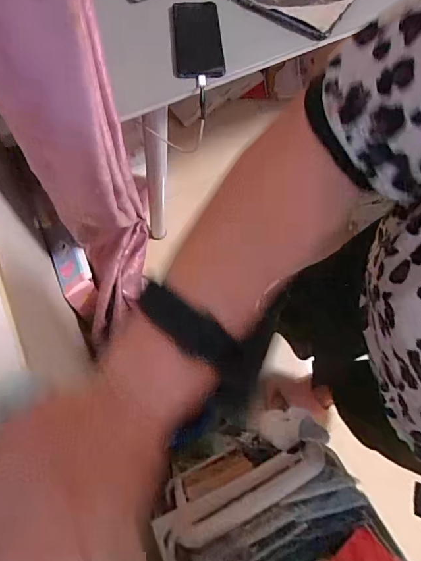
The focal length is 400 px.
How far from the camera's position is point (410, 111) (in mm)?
199

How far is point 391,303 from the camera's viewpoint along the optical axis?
0.848 ft

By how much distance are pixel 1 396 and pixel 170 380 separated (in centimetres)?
12.0

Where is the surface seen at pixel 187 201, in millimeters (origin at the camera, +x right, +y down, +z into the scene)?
(-88, -286, 1358)

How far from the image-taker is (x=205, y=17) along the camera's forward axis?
0.578 m

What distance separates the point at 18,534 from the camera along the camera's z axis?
24.1 cm

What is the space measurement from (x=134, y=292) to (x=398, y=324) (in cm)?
75.8

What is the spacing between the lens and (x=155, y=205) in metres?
1.117

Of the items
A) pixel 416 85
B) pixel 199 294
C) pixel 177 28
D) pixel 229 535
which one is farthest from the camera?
pixel 177 28

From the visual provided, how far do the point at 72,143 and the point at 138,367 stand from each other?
1.150 ft

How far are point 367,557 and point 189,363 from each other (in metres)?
0.357

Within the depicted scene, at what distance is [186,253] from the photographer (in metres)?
0.273

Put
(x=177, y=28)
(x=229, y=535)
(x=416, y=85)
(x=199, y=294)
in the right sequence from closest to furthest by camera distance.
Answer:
(x=416, y=85) < (x=199, y=294) < (x=229, y=535) < (x=177, y=28)

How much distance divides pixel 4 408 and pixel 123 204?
526 millimetres

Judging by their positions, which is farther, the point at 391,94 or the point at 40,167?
the point at 40,167

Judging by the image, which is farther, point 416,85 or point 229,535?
point 229,535

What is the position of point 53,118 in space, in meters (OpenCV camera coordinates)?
(-0.187, -0.193, 0.425)

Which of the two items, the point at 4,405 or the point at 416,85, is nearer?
the point at 416,85

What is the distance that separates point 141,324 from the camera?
26.1 cm

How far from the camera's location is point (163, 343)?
0.255m

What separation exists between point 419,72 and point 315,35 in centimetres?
52.0

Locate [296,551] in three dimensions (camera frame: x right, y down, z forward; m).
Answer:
(0.080, 0.267, 0.489)

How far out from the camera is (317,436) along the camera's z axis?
0.581m
